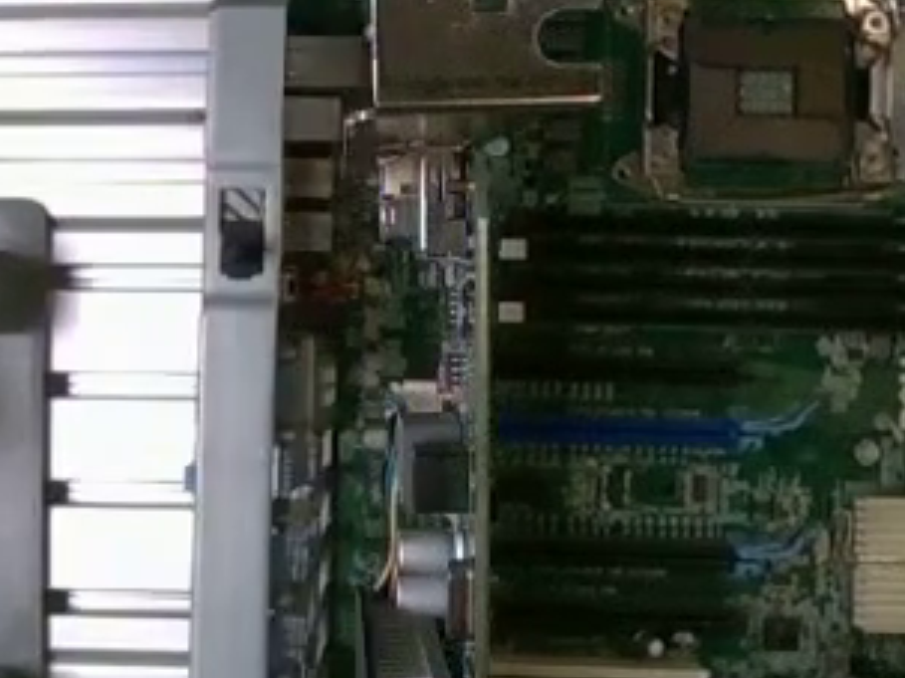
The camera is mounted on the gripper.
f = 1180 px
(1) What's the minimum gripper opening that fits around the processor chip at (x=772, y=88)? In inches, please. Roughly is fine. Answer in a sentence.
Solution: Width-wise, the processor chip at (x=772, y=88) comes in at 2 inches.
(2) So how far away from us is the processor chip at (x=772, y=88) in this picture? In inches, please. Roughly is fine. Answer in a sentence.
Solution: From the viewpoint of this photo, the processor chip at (x=772, y=88) is 16 inches away.
